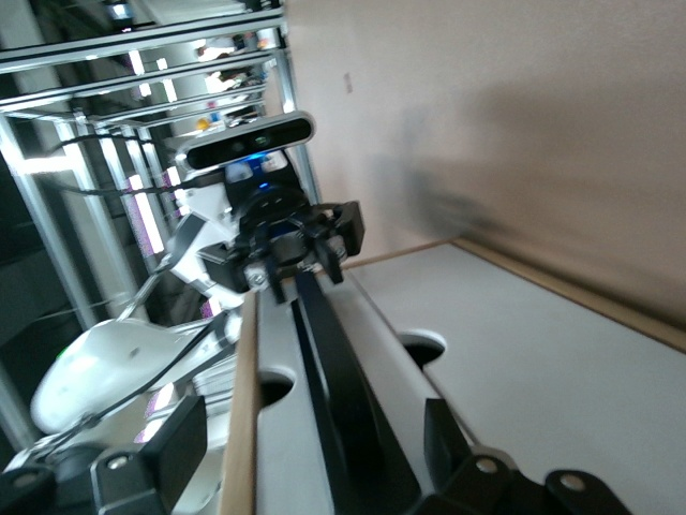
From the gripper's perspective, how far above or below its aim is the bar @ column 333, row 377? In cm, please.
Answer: 2.0 cm up
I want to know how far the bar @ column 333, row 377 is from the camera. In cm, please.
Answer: 14.7 cm
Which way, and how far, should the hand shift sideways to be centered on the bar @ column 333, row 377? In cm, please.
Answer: 0.6 cm right
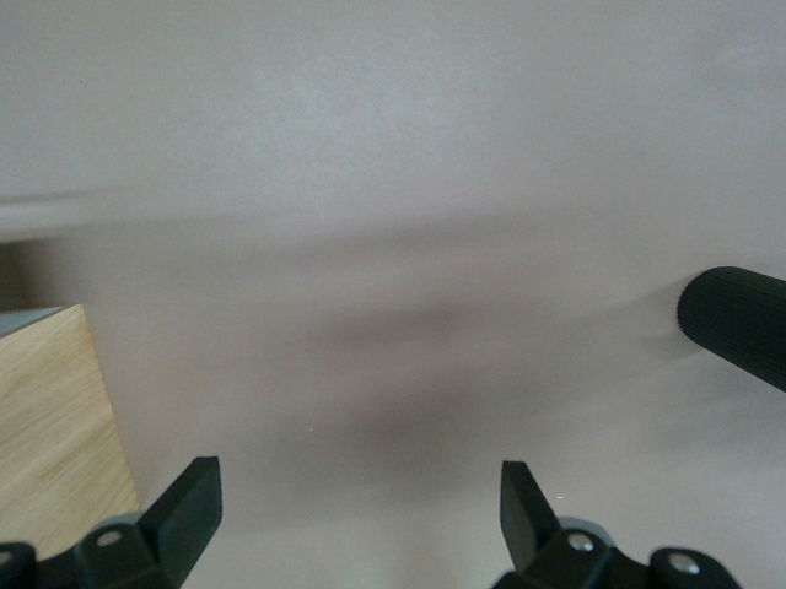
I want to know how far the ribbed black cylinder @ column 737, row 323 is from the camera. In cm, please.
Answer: 45.2 cm
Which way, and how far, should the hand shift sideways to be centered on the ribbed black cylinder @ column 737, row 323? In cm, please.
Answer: 34.2 cm right
